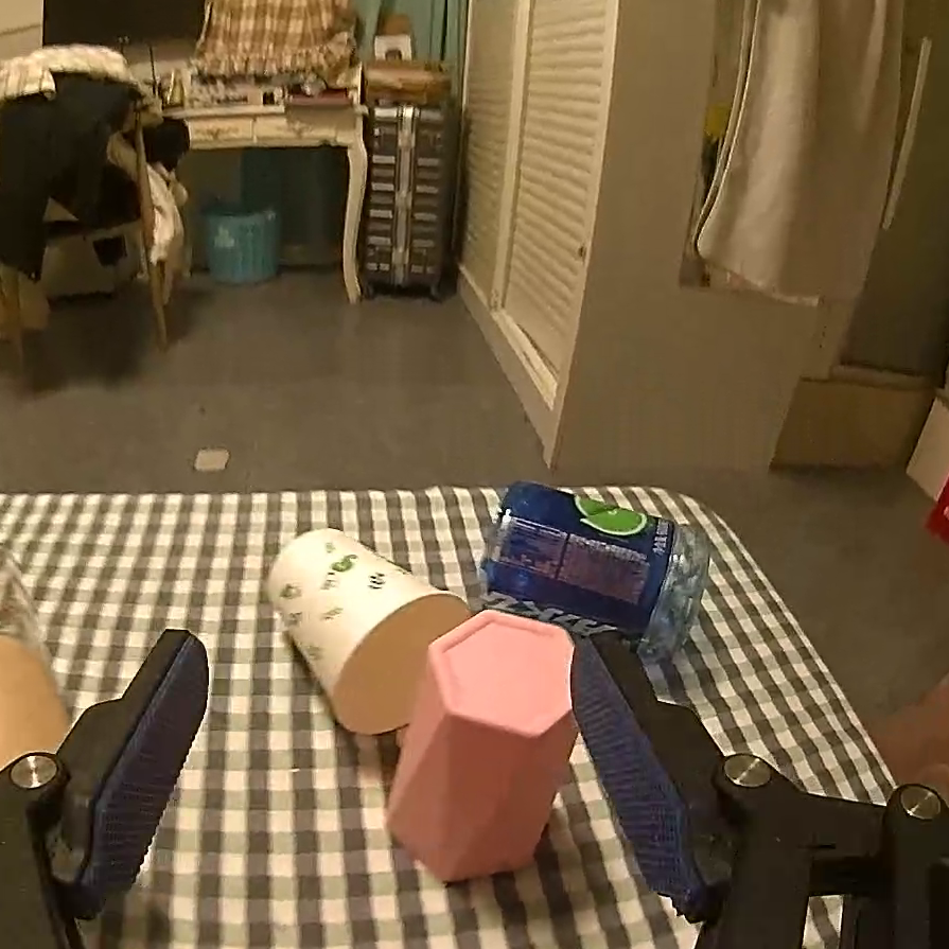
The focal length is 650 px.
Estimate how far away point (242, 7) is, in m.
1.944
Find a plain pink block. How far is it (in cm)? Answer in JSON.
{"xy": [485, 759], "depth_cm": 18.0}
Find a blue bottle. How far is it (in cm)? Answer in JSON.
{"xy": [579, 563], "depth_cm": 29.7}
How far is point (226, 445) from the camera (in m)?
1.453
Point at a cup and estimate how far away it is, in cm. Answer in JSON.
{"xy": [361, 620], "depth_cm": 24.8}
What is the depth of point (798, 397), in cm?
136.0
